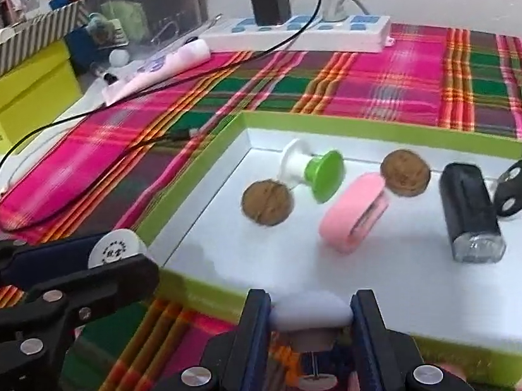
- The length of the pink case is what?
A. 100 mm
B. 49 mm
- B
- How far off is the pink case from whoever took this picture?
A. 207 mm
B. 129 mm
- A
